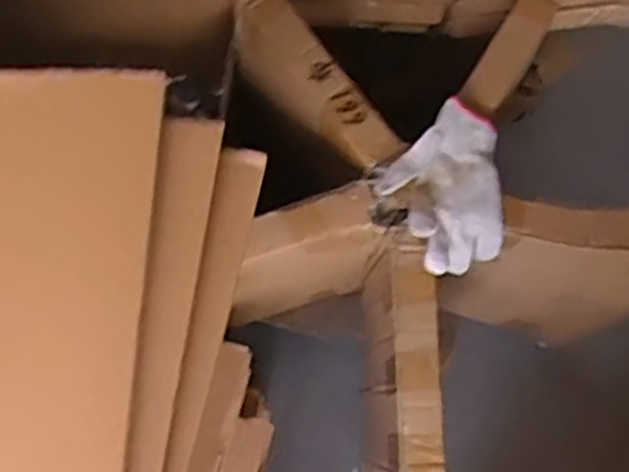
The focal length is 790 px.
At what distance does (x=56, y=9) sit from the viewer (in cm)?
118.3

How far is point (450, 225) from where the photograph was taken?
0.917 metres

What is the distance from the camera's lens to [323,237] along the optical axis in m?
0.924

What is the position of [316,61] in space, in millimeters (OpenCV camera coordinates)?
(3, -212, 958)

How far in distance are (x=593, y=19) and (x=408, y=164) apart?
427 millimetres

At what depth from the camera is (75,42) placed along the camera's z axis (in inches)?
48.50

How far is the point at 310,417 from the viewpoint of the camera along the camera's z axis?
4.314 ft

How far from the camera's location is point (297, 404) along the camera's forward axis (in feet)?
4.309

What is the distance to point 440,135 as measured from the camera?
3.085 feet

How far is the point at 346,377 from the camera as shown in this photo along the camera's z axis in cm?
131.0

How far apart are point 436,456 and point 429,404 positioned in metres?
0.056

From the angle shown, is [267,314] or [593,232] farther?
[267,314]

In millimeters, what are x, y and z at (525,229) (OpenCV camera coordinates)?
(249, -8, 939)

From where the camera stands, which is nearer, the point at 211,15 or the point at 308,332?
the point at 211,15

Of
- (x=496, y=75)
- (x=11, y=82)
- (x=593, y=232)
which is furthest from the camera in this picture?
(x=496, y=75)

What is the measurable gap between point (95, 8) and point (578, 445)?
3.463 ft

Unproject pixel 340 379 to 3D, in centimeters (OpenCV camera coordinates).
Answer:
(4.3, 23.8, 131.0)

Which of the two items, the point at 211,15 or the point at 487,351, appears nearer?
the point at 211,15

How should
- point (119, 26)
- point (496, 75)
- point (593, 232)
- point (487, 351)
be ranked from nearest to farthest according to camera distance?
point (593, 232), point (496, 75), point (119, 26), point (487, 351)

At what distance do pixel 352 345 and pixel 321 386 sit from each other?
87 millimetres

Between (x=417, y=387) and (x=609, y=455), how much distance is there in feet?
2.046

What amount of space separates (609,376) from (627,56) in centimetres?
54.3

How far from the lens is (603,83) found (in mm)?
1439
